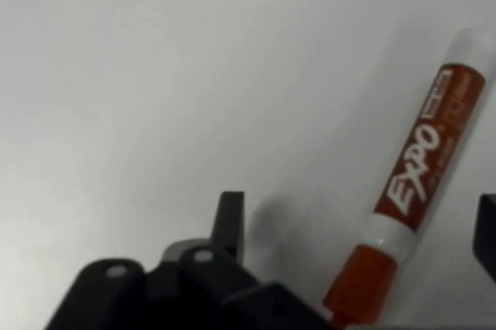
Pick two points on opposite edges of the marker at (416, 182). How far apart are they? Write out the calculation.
Actual size ≈ 1.7 cm
Opposite edges: (392, 171), (435, 192)
Size in the image = sqrt((435 - 392)^2 + (192 - 171)^2) = 48 px
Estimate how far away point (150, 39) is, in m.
0.20
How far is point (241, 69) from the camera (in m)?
0.20
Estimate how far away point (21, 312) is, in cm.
16.8
